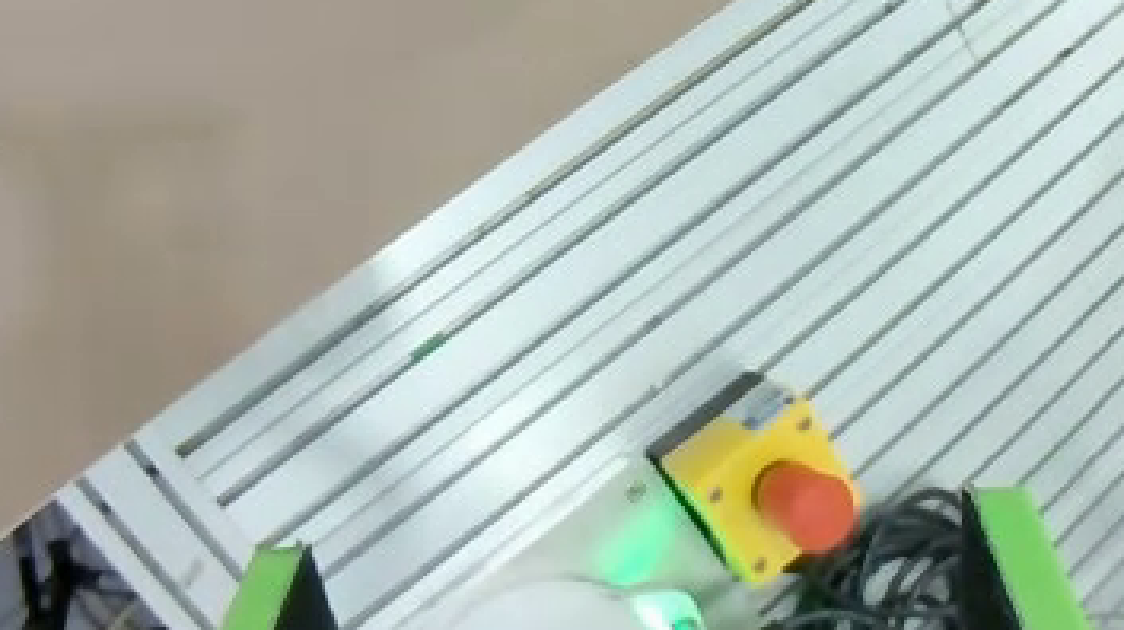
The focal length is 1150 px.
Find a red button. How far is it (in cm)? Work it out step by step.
Position in the image: (810, 504)
Edge pixels: (772, 466), (846, 540)
Size in pixels = sqrt((846 - 772)^2 + (540 - 466)^2) = 105 px
Actual size ≈ 5.0 cm
Distance from the camera = focal length * actual size / size in pixels = 1150 * 5.0 / 105 = 54.8 cm
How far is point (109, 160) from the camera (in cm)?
35.3
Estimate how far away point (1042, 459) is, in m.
0.703
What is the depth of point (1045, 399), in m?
0.699
